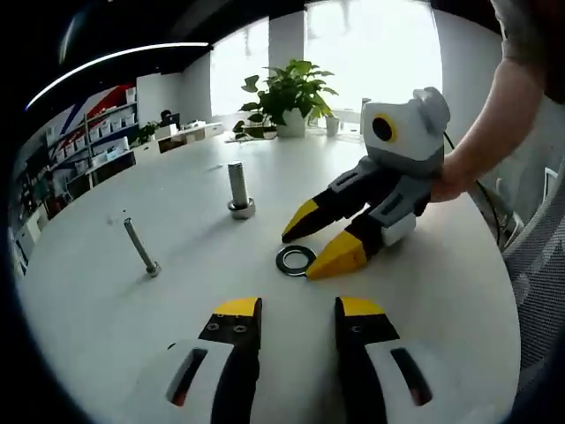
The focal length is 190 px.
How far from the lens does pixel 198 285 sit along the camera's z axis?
12.9 cm

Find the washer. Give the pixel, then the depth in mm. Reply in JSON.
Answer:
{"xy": [296, 260], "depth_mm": 156}

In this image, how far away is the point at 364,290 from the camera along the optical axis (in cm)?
12.6

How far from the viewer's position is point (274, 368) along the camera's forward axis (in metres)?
0.079

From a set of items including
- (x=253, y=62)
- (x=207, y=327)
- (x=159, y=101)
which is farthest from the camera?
(x=159, y=101)

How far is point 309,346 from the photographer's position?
0.301 feet

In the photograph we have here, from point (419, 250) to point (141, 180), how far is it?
60.2cm

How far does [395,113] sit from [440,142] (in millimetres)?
50

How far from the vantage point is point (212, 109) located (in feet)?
10.481

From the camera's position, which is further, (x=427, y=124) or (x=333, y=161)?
(x=333, y=161)

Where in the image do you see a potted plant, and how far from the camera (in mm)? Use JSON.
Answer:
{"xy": [290, 97], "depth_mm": 584}

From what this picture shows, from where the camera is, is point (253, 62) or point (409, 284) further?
point (253, 62)

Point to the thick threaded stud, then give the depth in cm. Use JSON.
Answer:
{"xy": [238, 190], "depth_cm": 19.6}

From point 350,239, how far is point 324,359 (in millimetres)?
85

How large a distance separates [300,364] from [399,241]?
150 mm

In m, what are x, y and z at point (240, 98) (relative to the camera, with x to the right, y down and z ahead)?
(-0.975, -2.092, 2.778)

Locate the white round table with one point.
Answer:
[115, 336]

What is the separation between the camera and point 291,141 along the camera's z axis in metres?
0.629

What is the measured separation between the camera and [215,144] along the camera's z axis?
26.97 inches

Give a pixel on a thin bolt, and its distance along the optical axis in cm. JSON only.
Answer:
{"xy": [141, 247], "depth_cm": 12.1}

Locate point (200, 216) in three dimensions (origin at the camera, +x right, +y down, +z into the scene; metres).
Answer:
(-0.119, 0.003, 0.215)

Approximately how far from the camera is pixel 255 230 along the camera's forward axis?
0.192m
